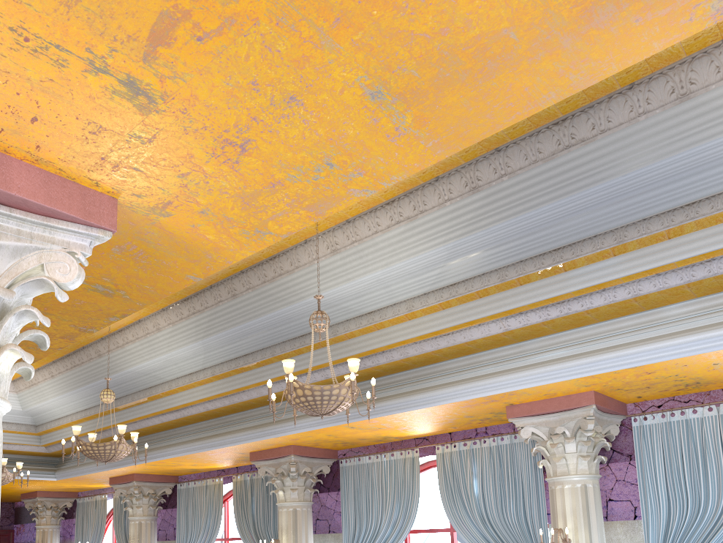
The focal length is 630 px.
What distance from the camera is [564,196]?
5.48 m

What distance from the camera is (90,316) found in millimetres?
4115

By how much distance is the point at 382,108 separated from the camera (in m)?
2.42

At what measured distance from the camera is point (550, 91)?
93.5 inches

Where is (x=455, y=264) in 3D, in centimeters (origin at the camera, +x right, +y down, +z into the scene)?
(93, -6, 642)

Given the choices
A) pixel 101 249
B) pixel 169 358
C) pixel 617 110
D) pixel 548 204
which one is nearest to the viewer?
pixel 101 249

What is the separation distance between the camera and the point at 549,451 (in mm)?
7055

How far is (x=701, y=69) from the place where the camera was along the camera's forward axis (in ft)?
15.8

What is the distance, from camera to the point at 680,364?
580cm

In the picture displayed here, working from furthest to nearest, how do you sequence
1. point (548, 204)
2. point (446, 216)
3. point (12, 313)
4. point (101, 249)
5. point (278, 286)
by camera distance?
point (278, 286) > point (446, 216) > point (548, 204) > point (101, 249) > point (12, 313)

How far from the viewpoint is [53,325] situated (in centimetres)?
424

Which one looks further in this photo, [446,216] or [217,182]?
[446,216]

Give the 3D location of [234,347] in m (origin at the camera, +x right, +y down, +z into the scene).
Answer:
(-1.72, 1.00, 8.50)

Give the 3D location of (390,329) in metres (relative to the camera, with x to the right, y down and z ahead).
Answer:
(0.33, 0.64, 7.09)

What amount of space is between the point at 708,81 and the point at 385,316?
351cm

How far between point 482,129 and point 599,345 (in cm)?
431

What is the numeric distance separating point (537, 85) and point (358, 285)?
15.4 feet

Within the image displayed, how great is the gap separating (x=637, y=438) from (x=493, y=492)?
78.2 inches

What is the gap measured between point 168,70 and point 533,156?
3906 mm

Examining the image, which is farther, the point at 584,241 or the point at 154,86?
the point at 584,241

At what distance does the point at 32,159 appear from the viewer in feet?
8.50

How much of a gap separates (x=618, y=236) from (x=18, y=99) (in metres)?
4.63
